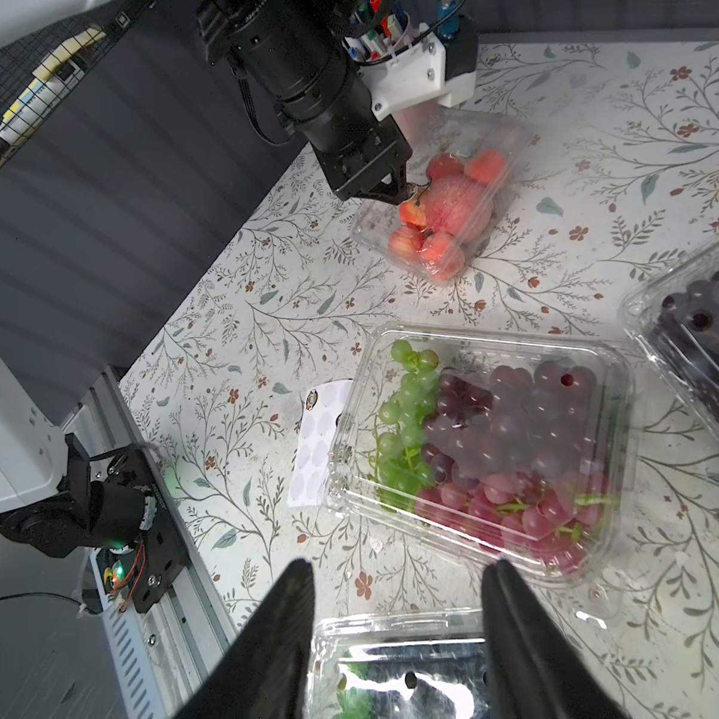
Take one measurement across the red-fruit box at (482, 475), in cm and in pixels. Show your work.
True span ~ 18.2 cm
Edges: (475, 562), (495, 332)
Span in pixels = sqrt((495 - 475)**2 + (562 - 332)**2) = 231 px
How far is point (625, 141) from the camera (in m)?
0.404
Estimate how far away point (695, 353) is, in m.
0.233
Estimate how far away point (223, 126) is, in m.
0.660
